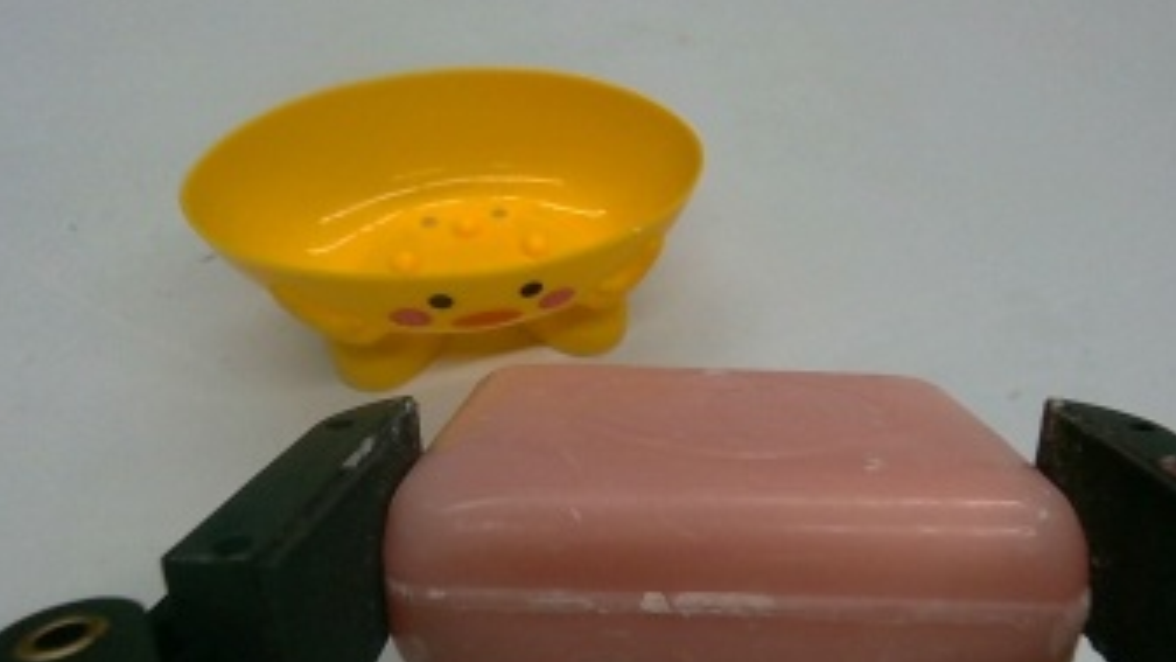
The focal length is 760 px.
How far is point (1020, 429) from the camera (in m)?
0.235
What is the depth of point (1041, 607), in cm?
7.4
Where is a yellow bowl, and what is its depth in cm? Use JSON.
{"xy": [442, 204], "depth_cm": 22.3}
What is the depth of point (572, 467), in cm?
8.0
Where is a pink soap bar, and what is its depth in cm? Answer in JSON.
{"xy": [719, 537], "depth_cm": 7.3}
